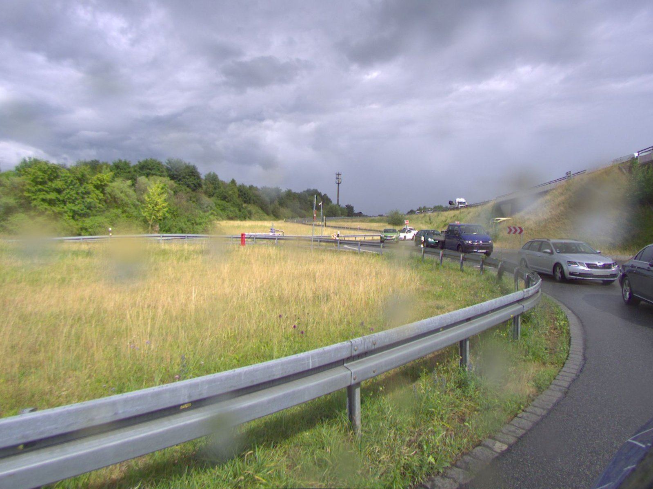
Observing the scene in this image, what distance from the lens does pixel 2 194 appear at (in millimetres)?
43651

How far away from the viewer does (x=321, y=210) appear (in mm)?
37430

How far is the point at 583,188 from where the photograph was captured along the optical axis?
33.7 m

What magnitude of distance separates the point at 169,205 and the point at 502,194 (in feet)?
200

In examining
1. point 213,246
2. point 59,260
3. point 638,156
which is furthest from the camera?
point 638,156

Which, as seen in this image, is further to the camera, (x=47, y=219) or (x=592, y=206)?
(x=47, y=219)

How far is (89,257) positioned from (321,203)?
64.1 ft

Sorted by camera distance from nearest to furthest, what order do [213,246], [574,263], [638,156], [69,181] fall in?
1. [574,263]
2. [213,246]
3. [638,156]
4. [69,181]

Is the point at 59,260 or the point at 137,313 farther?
the point at 59,260

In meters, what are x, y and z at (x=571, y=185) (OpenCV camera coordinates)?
(21.58, -5.06, 36.36)

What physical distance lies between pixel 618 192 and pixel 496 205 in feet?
167

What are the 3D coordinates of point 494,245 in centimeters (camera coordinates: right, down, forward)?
(1199, 5, 2932)

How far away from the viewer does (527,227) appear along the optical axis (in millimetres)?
33570

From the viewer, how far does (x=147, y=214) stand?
50.5 m

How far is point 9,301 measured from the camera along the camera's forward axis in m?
10.7

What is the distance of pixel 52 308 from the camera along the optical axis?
10491 mm

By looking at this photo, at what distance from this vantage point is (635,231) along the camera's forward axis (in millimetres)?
26290

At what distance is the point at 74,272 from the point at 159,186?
31472 mm

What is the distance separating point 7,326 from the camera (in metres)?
7.34

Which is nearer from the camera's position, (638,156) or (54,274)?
(54,274)

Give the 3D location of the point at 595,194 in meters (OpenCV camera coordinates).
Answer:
(20.25, -3.67, 31.10)

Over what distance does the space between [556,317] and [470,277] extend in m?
6.33

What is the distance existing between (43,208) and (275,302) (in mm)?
47394
